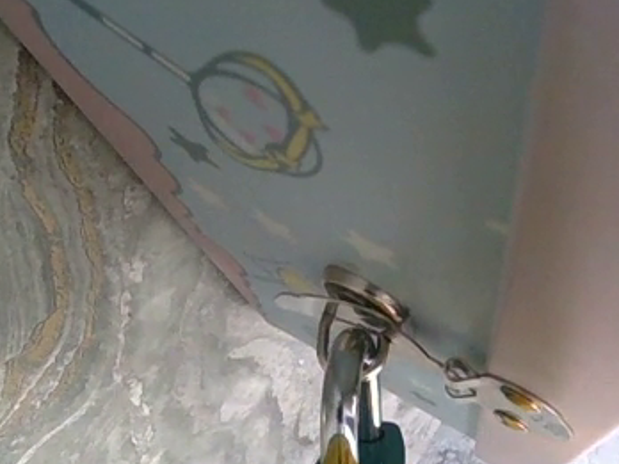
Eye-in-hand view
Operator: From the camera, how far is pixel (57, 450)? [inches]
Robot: It's 5.1 in away.
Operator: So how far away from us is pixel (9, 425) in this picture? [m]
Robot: Around 0.116 m.
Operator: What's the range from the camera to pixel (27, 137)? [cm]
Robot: It's roughly 9.2 cm from the lens.
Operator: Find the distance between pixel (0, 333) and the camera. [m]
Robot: About 0.104 m.
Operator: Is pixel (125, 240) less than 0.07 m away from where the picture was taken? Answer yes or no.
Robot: no
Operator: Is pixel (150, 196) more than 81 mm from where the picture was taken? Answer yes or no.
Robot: yes
